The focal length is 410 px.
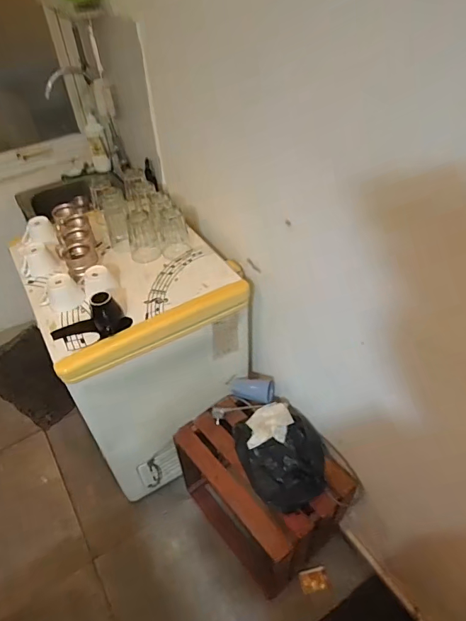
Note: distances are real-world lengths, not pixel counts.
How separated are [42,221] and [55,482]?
1.028 metres

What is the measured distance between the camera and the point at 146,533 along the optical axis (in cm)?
142.1

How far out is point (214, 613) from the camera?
124.7cm

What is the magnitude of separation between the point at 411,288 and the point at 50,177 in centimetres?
164.4

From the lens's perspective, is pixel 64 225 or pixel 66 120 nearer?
pixel 64 225

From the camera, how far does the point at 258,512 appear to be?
1.047 m

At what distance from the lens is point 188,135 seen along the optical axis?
4.055 ft

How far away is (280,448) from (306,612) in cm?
57.0

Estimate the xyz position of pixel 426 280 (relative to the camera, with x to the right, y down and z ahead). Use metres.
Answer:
(0.397, -0.061, 0.849)

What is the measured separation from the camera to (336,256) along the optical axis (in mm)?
1009

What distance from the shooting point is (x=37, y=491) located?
1577 mm

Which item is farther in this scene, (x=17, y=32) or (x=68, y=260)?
(x=17, y=32)

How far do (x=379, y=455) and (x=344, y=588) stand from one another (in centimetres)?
57.4

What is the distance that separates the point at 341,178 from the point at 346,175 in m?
0.017

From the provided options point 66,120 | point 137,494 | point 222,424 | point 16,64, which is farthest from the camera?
point 66,120

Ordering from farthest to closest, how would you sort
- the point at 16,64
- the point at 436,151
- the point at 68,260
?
1. the point at 16,64
2. the point at 68,260
3. the point at 436,151

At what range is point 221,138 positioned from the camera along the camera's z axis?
115.1cm

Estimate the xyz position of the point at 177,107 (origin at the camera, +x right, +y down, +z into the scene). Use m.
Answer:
(-0.164, -0.595, 1.212)

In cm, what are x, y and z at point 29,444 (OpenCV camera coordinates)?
(-86.6, 57.1, 169.2)

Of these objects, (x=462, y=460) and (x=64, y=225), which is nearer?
(x=462, y=460)

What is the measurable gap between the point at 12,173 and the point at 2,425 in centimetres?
111.1

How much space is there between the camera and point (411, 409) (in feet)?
3.102

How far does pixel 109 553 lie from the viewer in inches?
53.74
